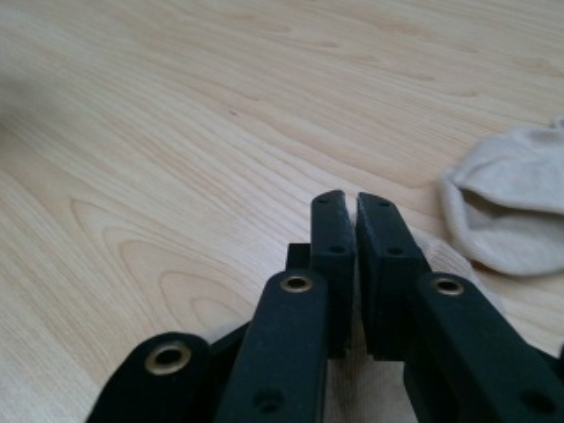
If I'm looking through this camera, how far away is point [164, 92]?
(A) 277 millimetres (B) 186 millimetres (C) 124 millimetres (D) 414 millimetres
A

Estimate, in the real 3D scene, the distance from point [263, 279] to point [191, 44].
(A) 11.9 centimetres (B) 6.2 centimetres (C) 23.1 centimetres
C

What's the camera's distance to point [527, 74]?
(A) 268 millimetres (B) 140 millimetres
A

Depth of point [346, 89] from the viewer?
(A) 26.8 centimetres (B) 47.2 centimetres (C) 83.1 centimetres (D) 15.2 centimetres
A

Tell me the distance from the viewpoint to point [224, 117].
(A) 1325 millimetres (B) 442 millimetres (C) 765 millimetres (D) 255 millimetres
D

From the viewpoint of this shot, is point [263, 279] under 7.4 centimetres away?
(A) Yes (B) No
B

